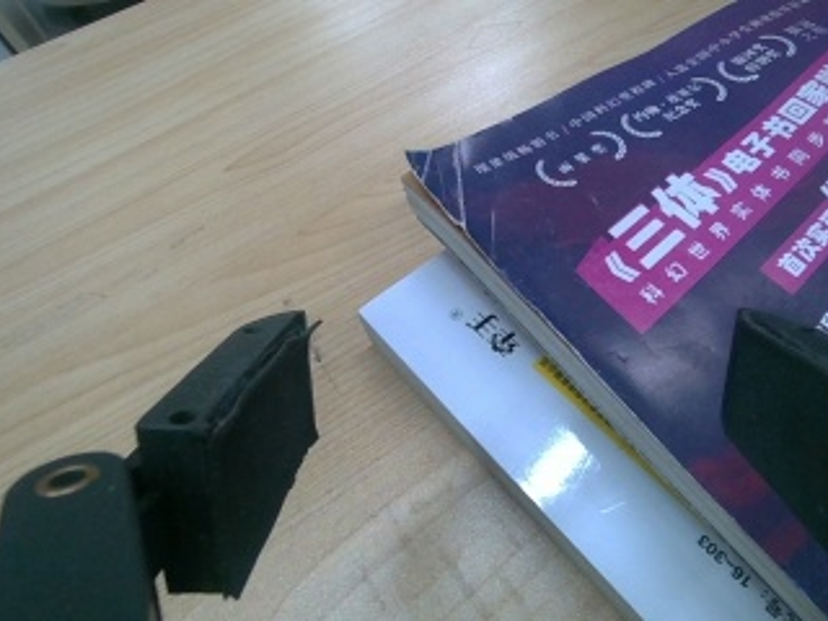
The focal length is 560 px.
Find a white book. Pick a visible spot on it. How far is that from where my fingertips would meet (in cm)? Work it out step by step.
Where the fingertips would meet: at (508, 348), depth ≈ 11.4 cm
White book: at (518, 428), depth ≈ 13.8 cm
Forward = object depth - fingertip depth = 13.8 - 11.4 = 2.4 cm
Right of the fingertips ≈ 0.5 cm
Down from the fingertips ≈ 2.1 cm
Distance = sqrt(forward^2 + right^2 + down^2) = sqrt(2.4^2 + 0.5^2 + 2.1^2) = 3.2 cm
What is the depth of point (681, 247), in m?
0.14
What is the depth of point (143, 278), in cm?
20.5
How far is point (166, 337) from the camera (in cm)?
18.9
